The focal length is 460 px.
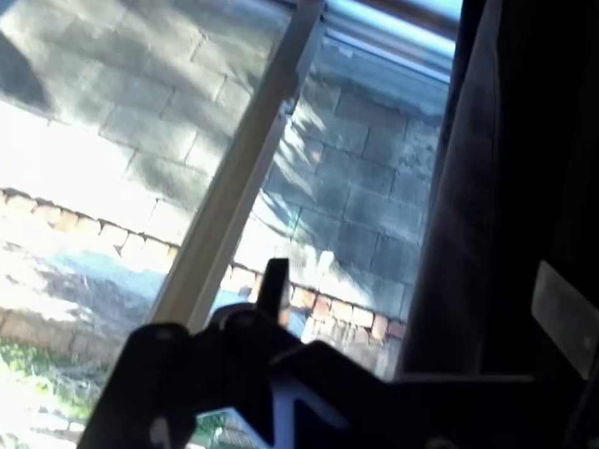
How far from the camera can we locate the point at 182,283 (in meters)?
0.480

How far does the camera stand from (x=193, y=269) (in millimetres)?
489

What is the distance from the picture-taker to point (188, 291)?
477 mm

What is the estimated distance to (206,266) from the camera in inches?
19.38
